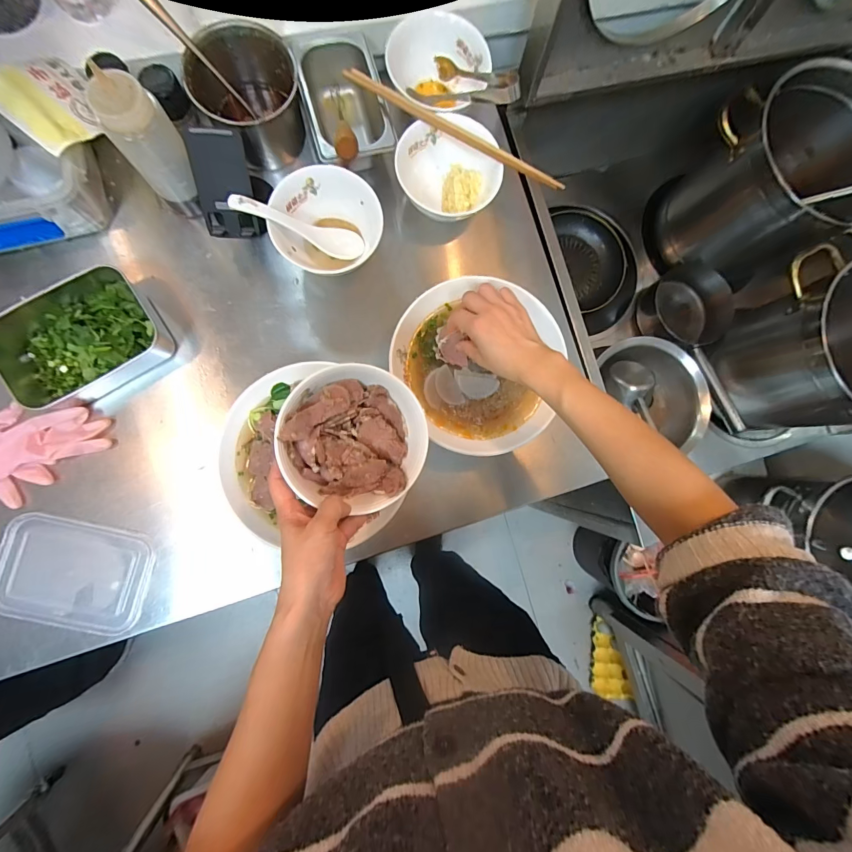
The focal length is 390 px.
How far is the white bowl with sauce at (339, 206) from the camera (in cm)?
53.1
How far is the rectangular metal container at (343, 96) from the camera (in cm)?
57.2
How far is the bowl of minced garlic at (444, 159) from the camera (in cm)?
55.5
